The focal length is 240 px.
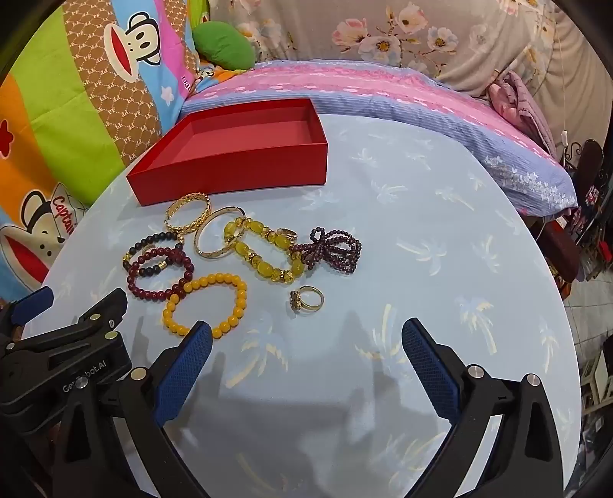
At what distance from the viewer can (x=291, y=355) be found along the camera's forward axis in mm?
145

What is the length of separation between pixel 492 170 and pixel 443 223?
0.428m

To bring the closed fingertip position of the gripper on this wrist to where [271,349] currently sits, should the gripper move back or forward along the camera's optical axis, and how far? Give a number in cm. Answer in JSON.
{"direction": "forward", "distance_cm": 1.9}

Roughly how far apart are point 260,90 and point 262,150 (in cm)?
42.6

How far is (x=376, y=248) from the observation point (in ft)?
0.660

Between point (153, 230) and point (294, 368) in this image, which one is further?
point (153, 230)

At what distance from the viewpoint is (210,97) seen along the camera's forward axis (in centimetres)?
48.7

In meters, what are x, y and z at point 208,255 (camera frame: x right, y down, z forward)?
(-0.086, -0.002, 0.194)

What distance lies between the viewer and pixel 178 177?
22.8 centimetres

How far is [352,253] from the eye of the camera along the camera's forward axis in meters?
0.187

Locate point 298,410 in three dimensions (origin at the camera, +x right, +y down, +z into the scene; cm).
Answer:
(-0.5, 9.2, 12.2)

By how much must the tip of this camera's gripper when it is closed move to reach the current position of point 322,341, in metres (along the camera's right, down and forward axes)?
(0.008, 0.019, 0.022)

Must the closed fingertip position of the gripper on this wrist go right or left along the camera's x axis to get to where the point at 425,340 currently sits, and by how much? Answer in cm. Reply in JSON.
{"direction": "right", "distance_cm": 4.9}

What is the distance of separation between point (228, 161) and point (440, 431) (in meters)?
0.296

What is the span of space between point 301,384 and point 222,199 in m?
0.206

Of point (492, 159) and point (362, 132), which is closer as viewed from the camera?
point (362, 132)

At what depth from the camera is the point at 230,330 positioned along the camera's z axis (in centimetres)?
15.6

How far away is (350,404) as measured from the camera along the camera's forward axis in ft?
0.407

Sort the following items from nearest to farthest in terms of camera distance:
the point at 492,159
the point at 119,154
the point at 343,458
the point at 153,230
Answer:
the point at 343,458
the point at 153,230
the point at 119,154
the point at 492,159

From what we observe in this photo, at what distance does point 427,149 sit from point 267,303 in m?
0.362

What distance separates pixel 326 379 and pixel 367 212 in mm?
162

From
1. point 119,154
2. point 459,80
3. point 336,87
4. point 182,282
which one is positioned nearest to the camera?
point 182,282

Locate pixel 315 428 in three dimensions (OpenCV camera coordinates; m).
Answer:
(0.005, 0.101, 0.115)

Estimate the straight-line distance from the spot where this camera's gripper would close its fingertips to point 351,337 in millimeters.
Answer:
41

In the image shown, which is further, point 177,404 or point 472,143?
point 472,143

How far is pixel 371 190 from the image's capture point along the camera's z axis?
0.254 m

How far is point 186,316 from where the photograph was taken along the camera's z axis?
6.36 inches
